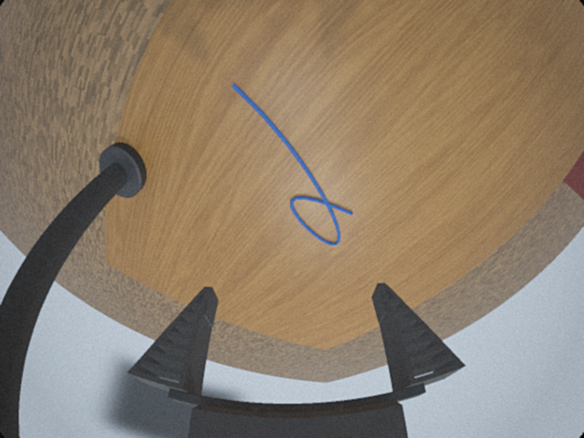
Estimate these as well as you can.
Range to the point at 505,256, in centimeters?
168.1 cm
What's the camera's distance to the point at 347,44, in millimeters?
186 mm
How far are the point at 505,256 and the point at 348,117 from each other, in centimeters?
279.6 cm
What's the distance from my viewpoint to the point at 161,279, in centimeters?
45.7 cm
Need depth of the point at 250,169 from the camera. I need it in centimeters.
28.7 cm
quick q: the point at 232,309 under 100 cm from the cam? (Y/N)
Y
